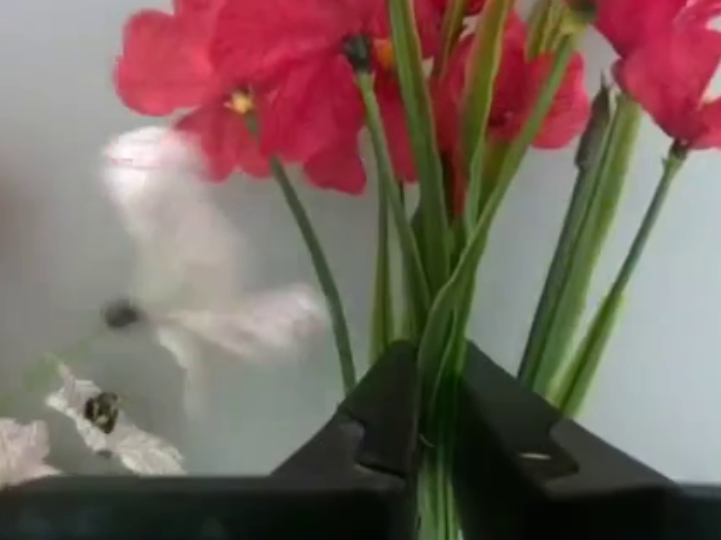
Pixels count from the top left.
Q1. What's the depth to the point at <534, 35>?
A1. 10.4 centimeters

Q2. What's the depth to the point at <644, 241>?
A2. 15.2 centimeters

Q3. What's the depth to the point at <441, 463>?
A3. 9.6 centimeters

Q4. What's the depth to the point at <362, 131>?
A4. 11.6 centimeters

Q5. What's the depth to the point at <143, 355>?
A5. 13.3 centimeters

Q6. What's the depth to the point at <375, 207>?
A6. 13.8 centimeters

